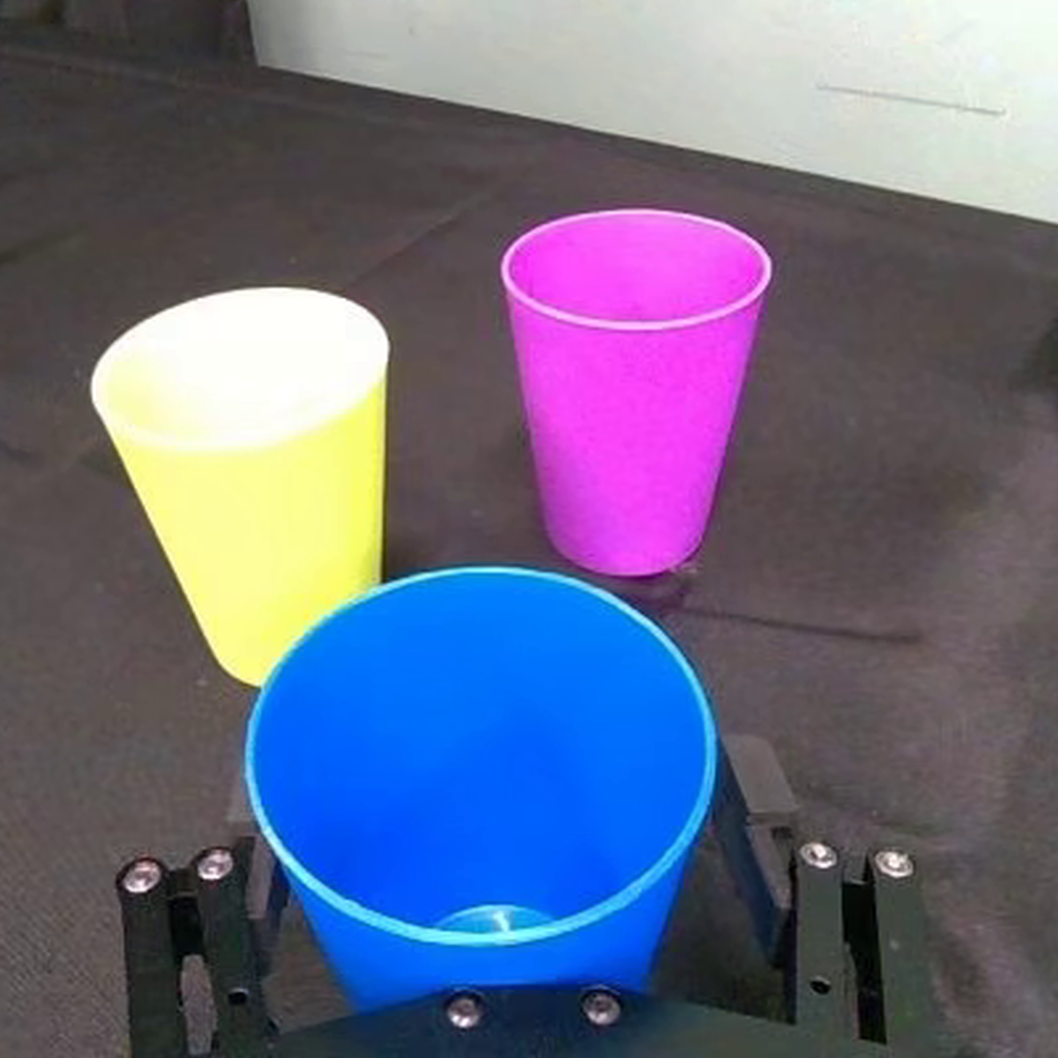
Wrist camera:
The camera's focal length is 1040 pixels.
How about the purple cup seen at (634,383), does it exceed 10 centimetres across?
nope
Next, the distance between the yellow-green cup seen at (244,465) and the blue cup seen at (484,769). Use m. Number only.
0.072
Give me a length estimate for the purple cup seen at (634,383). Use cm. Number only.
9.6
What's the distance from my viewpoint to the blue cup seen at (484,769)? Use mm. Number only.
182
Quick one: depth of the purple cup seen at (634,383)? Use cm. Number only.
23.4
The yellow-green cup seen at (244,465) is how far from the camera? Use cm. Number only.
20.1
